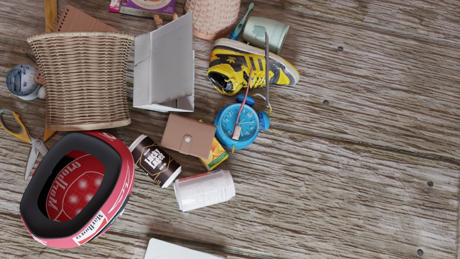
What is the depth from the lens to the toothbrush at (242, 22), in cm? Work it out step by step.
Edge pixels: (252, 2), (232, 39)
Real size across the view: about 11.4 cm
Size in pixels = sqrt((252 - 232)^2 + (39 - 2)^2) = 42 px
Focal length: about 410 px
Depth = focal length * real size / size in pixels = 410 * 11.4 / 42 = 111.3 cm
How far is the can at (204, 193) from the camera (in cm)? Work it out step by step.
Edge pixels: (175, 196), (233, 182)
Real size across the view: about 14.4 cm
Size in pixels = sqrt((233 - 175)^2 + (196 - 182)^2) = 60 px
Depth = focal length * real size / size in pixels = 410 * 14.4 / 60 = 98.4 cm
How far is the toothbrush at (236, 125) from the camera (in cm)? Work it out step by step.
Edge pixels: (251, 66), (236, 140)
Real size across the view: about 18.2 cm
Size in pixels = sqrt((251 - 236)^2 + (140 - 66)^2) = 76 px
Depth = focal length * real size / size in pixels = 410 * 18.2 / 76 = 98.2 cm
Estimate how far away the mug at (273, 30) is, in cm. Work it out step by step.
Edge pixels: (245, 25), (284, 39)
Real size across the view: about 10.9 cm
Size in pixels = sqrt((284 - 245)^2 + (39 - 25)^2) = 41 px
Depth = focal length * real size / size in pixels = 410 * 10.9 / 41 = 109.0 cm
